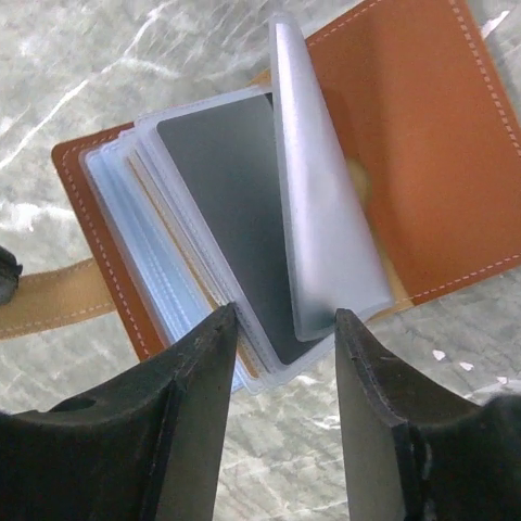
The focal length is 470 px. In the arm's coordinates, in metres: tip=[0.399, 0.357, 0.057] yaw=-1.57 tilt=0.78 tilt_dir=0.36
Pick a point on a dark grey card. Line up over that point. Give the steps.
Dark grey card: pixel (218, 140)
Where the gripper would land: (284, 317)
Error right in the picture: about -0.024 m
Error up in the picture: about 0.056 m
Picture right, in the arm's axes = (cos(yaw), sin(yaw)) = (cos(-1.57), sin(-1.57)) = (0.001, -1.000)
Picture up, in the arm's axes = (-sin(yaw), cos(yaw)) = (1.000, 0.001)
Move = error right * picture right + error up * picture up = -0.024 * (0.001, -1.000) + 0.056 * (1.000, 0.001) = (0.056, 0.024) m
Target = tip + move = (0.399, 0.357) + (0.056, 0.024) = (0.455, 0.381) m
Length of the move = sqrt(0.056^2 + 0.024^2) = 0.061 m
Lined up already (within 0.02 m)? 0.061 >= 0.02, so no
